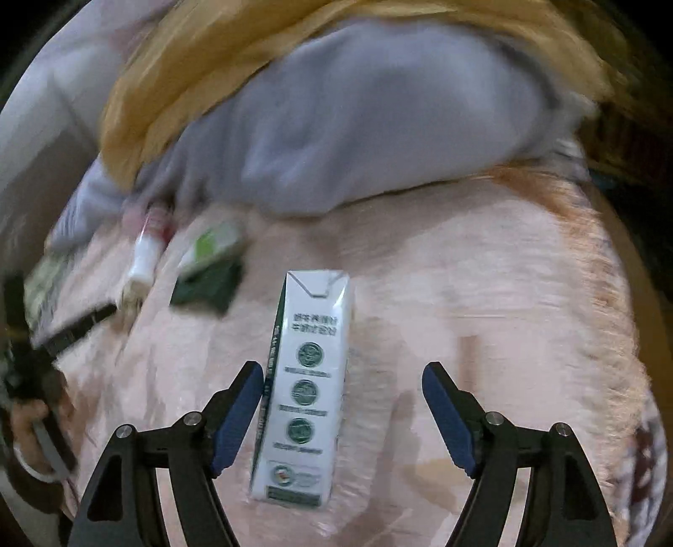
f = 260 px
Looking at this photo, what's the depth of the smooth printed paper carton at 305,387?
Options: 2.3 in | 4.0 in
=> 4.0 in
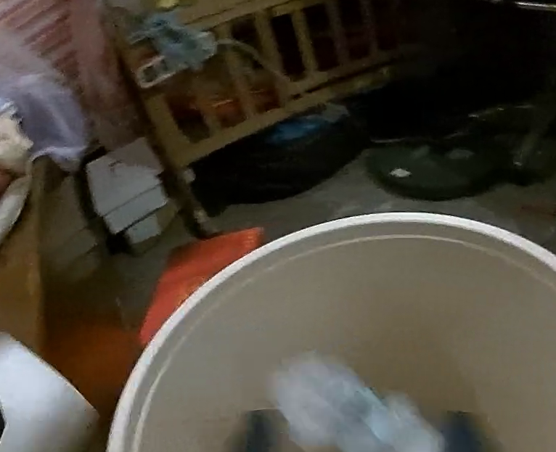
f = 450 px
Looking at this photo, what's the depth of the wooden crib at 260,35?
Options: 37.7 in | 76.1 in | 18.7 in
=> 37.7 in
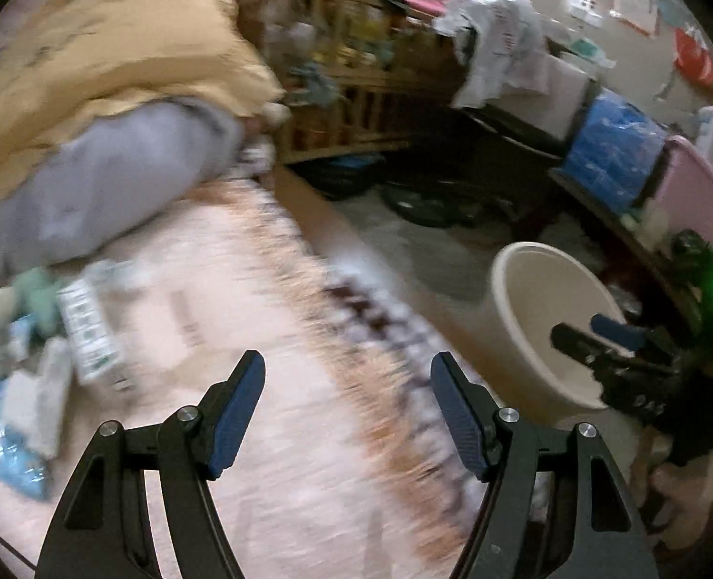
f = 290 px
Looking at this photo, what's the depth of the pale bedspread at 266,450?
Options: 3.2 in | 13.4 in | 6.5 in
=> 6.5 in
